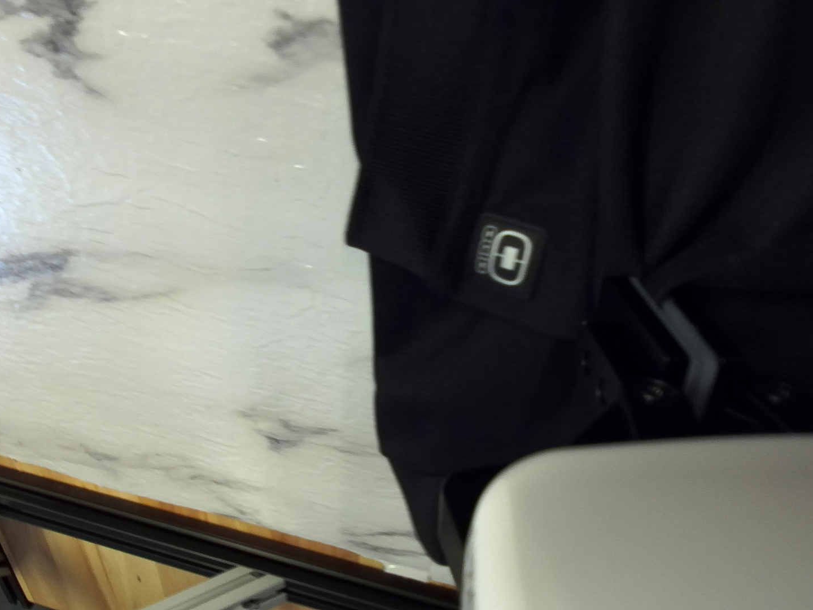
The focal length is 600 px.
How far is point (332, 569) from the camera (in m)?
0.318
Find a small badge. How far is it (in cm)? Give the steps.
Location: (508, 238)
Edges: (497, 286), (515, 221)
Size in the image = sqrt((515 - 497)^2 + (286 - 221)^2) = 67 px
True size: about 2.1 cm
Distance = focal length * true size / size in the image = 600 * 2.1 / 67 = 18.8 cm
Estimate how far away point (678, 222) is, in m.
0.157
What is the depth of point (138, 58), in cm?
19.9
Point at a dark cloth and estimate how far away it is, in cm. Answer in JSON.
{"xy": [711, 136], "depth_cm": 15.1}
